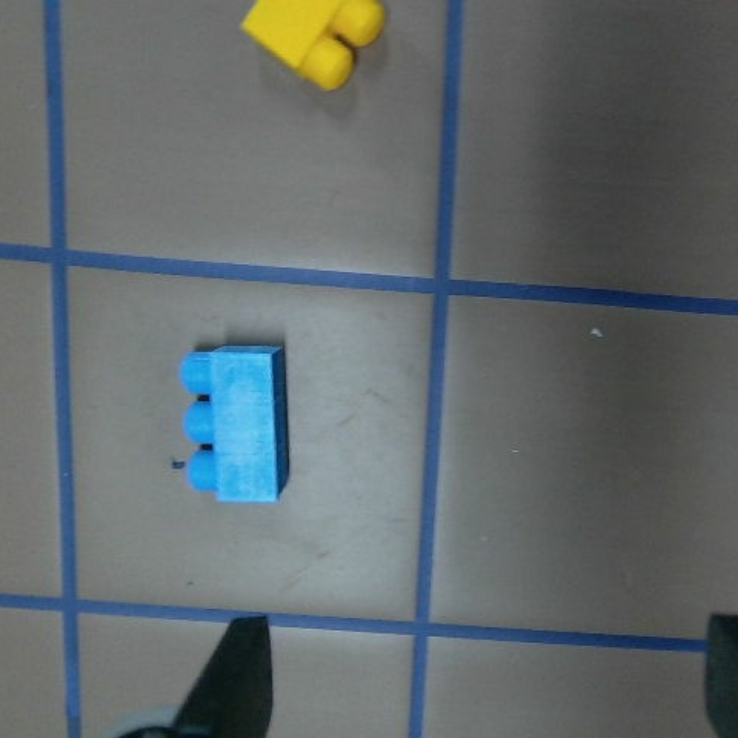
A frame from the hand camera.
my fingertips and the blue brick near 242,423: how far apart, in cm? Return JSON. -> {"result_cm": 30.5}
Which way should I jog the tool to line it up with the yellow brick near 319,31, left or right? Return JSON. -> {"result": "left"}
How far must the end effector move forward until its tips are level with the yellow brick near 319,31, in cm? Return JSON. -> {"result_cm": 26.3}
